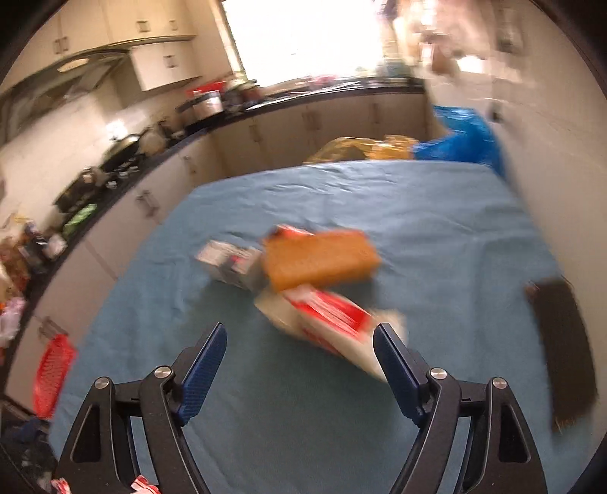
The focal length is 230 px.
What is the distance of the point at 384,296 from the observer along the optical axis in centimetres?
21.3

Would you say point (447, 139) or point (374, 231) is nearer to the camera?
point (374, 231)

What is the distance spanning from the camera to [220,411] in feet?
0.547

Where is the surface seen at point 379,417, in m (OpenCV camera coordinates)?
(0.060, 0.116, 0.139)

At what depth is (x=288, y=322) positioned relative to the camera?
18.7cm

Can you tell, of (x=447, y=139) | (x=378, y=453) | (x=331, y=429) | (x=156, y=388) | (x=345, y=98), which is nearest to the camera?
(x=156, y=388)

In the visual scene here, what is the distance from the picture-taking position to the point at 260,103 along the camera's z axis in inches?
57.30

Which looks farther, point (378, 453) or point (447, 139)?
point (447, 139)

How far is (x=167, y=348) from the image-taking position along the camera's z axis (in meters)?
0.225

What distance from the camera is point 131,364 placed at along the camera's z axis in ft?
0.705

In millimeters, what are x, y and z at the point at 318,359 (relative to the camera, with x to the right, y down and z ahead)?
(17, 83, 187)

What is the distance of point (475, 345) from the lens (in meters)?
0.150

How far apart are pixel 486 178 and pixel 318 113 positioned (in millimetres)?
1170

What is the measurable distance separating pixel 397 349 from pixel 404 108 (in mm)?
1434

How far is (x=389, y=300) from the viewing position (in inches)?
8.26

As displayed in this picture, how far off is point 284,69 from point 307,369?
6.867 ft

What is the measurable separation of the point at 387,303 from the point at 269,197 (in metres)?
0.290

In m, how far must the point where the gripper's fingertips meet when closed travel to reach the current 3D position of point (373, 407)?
0.094

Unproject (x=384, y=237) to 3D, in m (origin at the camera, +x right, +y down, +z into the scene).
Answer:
(0.104, -0.030, 0.269)

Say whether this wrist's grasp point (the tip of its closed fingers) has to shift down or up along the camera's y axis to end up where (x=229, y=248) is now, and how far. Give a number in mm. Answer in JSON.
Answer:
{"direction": "up", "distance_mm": 52}

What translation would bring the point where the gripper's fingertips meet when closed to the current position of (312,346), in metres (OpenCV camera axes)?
(0.010, 0.038, 0.067)

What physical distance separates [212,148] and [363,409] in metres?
1.718

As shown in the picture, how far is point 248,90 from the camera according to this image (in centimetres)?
140.0

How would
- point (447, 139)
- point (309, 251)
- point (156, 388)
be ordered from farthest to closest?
point (447, 139)
point (309, 251)
point (156, 388)

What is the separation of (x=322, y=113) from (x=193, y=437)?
4.888ft

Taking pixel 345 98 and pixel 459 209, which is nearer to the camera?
pixel 459 209

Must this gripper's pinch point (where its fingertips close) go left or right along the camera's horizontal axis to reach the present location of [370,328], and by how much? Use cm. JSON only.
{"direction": "right", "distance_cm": 5.2}
